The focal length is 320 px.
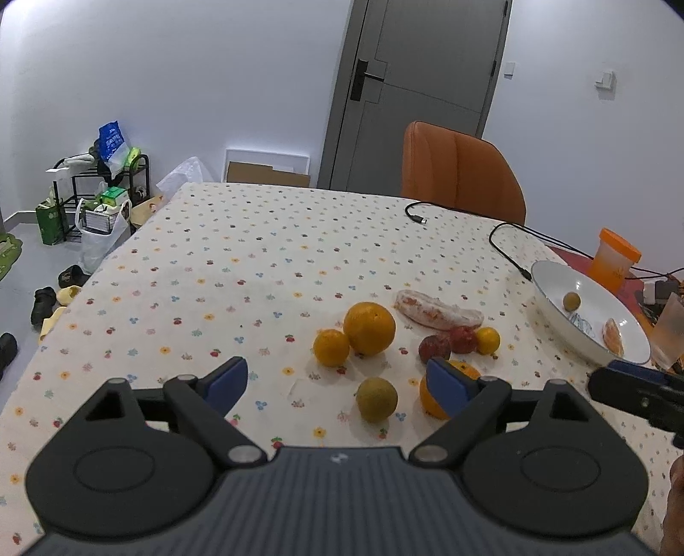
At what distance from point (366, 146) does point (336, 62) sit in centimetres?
50.2

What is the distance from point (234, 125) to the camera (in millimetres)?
1473

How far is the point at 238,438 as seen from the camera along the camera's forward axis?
65 millimetres

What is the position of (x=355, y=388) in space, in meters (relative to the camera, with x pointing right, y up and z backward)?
(0.011, -0.070, -0.209)

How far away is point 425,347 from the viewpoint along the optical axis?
235 mm

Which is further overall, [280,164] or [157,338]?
[280,164]

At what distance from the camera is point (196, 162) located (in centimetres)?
141.2

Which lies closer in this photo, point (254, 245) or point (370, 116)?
point (254, 245)

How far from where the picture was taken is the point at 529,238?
1.912ft

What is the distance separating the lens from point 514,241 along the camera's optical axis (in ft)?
1.754

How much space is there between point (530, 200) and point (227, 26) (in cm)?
173.4

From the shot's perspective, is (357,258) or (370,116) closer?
(357,258)

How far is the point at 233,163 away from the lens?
153.5cm

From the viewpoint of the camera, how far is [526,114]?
47.25 inches

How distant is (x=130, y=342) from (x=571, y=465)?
25.2 cm

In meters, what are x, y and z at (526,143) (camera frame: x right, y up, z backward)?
(0.909, 0.696, -1.242)

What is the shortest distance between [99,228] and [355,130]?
4.684 ft
